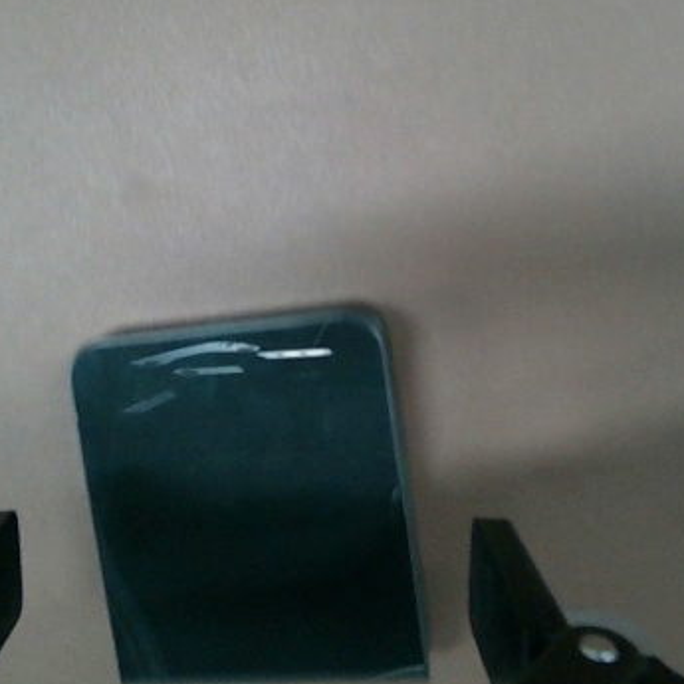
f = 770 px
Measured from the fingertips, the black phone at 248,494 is 0.4 in away.
